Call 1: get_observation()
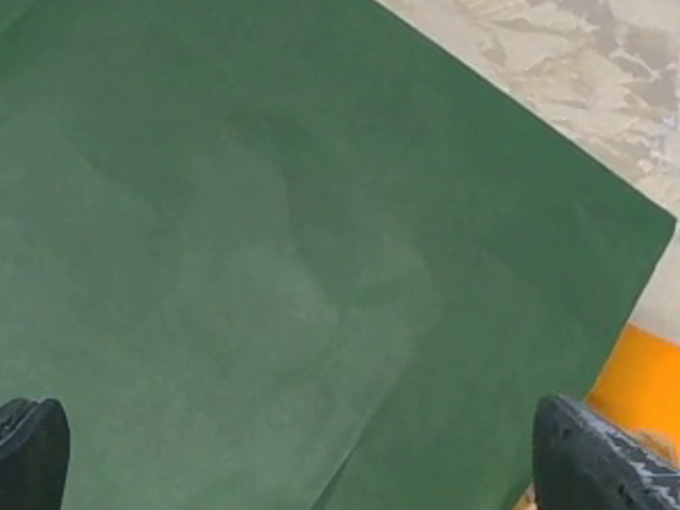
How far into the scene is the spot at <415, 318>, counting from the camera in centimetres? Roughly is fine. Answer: 29 cm.
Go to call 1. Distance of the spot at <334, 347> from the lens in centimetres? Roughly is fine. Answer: 28 cm.
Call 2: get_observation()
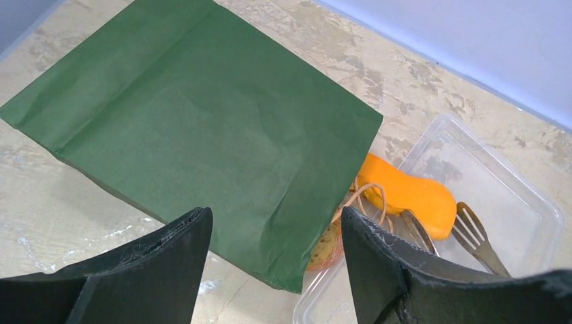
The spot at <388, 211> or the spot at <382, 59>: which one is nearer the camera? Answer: The spot at <388, 211>.
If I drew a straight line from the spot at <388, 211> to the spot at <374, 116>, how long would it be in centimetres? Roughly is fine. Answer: 11 cm.
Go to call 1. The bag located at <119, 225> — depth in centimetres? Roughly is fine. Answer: 28 cm.
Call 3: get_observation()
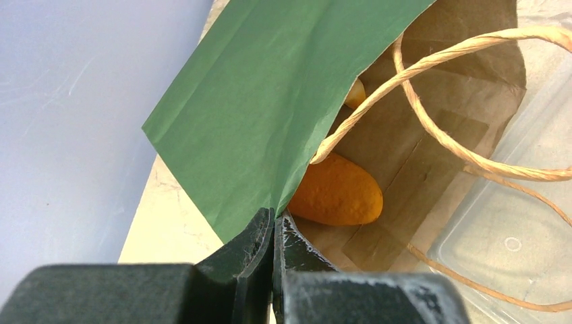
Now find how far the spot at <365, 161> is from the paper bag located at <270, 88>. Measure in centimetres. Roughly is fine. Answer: 13 cm.
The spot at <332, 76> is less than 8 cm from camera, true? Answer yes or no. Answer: No.
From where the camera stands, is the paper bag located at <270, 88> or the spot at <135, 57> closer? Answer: The paper bag located at <270, 88>.
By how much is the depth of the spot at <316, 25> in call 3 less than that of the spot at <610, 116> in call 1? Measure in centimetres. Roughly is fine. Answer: 29 cm.
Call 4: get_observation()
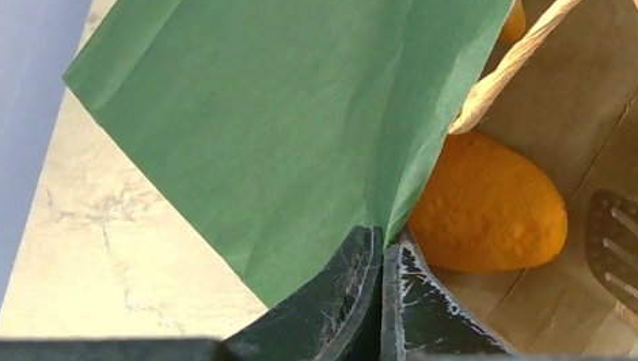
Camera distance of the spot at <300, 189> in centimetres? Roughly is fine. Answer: 18 cm.
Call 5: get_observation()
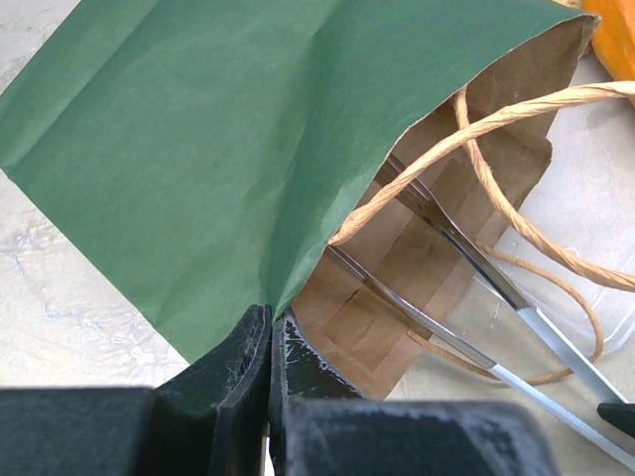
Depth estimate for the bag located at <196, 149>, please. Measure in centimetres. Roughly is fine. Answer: 21 cm.
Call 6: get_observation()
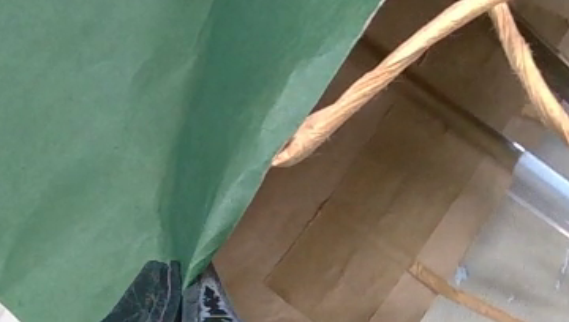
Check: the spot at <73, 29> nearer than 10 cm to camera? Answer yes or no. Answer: No.
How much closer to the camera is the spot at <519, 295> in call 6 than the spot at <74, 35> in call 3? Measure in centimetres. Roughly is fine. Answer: 8 cm.
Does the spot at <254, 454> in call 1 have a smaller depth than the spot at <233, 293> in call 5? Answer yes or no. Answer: No.
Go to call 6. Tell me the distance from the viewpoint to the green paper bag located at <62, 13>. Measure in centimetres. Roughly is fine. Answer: 21 cm.
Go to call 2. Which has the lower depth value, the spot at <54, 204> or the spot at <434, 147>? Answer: The spot at <54, 204>.
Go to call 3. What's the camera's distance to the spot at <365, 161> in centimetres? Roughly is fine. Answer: 27 cm.
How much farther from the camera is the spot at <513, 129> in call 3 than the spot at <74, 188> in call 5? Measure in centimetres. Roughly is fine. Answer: 4 cm.
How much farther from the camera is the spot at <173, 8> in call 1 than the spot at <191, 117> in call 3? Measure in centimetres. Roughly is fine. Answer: 9 cm.
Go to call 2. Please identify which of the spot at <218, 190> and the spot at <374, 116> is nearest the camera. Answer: The spot at <218, 190>.
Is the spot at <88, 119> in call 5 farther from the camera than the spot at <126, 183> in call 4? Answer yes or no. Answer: No.
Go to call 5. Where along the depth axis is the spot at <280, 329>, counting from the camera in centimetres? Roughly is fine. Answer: 12 cm.
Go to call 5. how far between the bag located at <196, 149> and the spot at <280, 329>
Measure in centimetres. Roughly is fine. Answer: 13 cm.
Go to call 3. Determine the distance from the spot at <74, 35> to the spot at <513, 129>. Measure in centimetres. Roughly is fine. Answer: 51 cm.
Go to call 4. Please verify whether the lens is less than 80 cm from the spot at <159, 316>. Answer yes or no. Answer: Yes.
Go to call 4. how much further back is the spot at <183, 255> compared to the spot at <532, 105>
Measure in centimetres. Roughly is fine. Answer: 13 cm.
